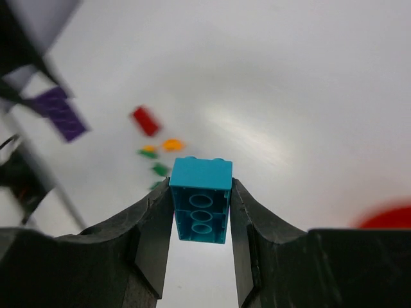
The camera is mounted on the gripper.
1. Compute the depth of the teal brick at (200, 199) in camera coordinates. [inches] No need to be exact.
Depth: 5 in.
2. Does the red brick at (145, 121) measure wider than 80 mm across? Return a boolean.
false
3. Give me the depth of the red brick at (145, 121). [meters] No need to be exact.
Close to 0.52 m.
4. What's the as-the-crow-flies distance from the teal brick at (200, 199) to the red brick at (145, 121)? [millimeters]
That's roughly 416 mm.
